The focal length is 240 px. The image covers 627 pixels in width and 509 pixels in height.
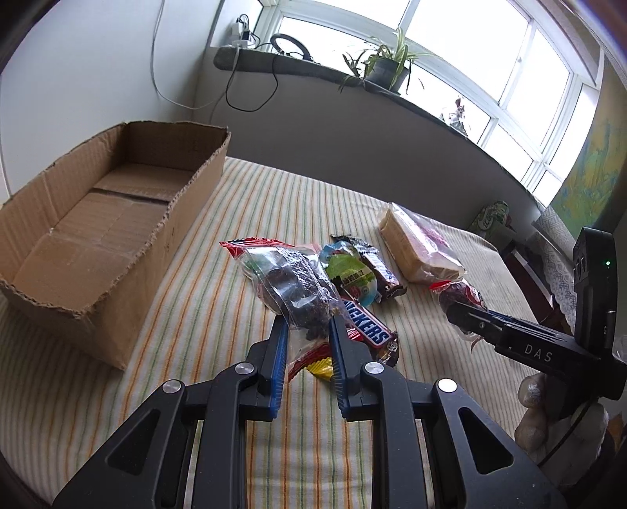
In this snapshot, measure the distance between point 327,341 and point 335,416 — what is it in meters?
0.06

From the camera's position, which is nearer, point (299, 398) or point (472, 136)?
point (299, 398)

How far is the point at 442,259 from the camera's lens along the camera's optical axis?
24.0 centimetres

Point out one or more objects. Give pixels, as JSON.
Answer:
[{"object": "open cardboard box", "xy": [94, 235]}]

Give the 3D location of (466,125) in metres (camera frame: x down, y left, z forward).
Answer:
(-0.555, -0.646, 0.722)

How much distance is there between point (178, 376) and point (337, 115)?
2.314ft

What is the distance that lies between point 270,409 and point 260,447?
70mm

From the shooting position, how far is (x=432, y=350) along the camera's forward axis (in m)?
0.19

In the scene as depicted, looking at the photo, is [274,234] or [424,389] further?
[274,234]

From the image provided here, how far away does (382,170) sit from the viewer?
718 millimetres

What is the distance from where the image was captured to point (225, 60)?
1.545ft

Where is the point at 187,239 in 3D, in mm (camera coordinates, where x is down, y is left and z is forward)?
(-19, 107, 194)

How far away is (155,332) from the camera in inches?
5.04

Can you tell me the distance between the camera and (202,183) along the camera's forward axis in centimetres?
18.1

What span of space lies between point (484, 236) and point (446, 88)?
1038 millimetres

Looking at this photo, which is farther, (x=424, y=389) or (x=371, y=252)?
(x=371, y=252)

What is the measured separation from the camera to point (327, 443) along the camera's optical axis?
11.4 cm

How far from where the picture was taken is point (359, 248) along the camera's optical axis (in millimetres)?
233
